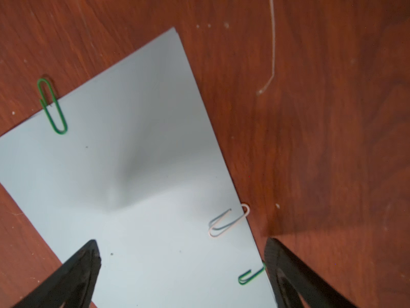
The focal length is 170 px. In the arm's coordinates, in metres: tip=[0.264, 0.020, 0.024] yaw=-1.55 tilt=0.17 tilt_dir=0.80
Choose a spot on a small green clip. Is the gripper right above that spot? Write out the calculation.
Small green clip: at (251, 275)
Where the gripper would land: (188, 227)
Offset right in the image ≈ 0.043 m
Offset up in the image ≈ -0.033 m
Image right, in the arm's axes = (cos(yaw), sin(yaw)) = (cos(-1.55), sin(-1.55)) = (0.021, -1.000)
Image up, in the arm's axes = (-sin(yaw), cos(yaw)) = (1.000, 0.021)
Move = offset right × image right + offset up × image up = 0.043 × (0.021, -1.000) + (-0.033) × (1.000, 0.021) = (-0.032, -0.044) m
New position = tip + move = (0.264, 0.020) + (-0.032, -0.044) = (0.232, -0.024) m
Distance to move = √((-0.032)² + (-0.044)²) = 0.054 m
Lined up (within 0.02 m)? 0.054 ≥ 0.02, so no
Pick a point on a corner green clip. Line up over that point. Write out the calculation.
Corner green clip: at (52, 106)
Where the gripper would land: (188, 227)
Offset right in the image ≈ -0.077 m
Offset up in the image ≈ 0.069 m
Image right, in the arm's axes = (cos(yaw), sin(yaw)) = (cos(-1.55), sin(-1.55)) = (0.021, -1.000)
Image up, in the arm's axes = (-sin(yaw), cos(yaw)) = (1.000, 0.021)
Move = offset right × image right + offset up × image up = -0.077 × (0.021, -1.000) + 0.069 × (1.000, 0.021) = (0.067, 0.078) m
New position = tip + move = (0.264, 0.020) + (0.067, 0.078) = (0.331, 0.098) m
Distance to move = √(0.067² + 0.078²) = 0.103 m
Lined up to begin with (within 0.02 m)? 0.103 ≥ 0.02, so no
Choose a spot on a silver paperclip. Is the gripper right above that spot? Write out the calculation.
Silver paperclip: at (228, 220)
Where the gripper would land: (188, 227)
Offset right in the image ≈ 0.024 m
Offset up in the image ≈ 0.007 m
Image right, in the arm's axes = (cos(yaw), sin(yaw)) = (cos(-1.55), sin(-1.55)) = (0.021, -1.000)
Image up, in the arm's axes = (-sin(yaw), cos(yaw)) = (1.000, 0.021)
Move = offset right × image right + offset up × image up = 0.024 × (0.021, -1.000) + 0.007 × (1.000, 0.021) = (0.008, -0.024) m
New position = tip + move = (0.264, 0.020) + (0.008, -0.024) = (0.272, -0.004) m
Distance to move = √(0.008² + (-0.024)²) = 0.025 m
Lined up (within 0.02 m)? 0.025 ≥ 0.02, so no
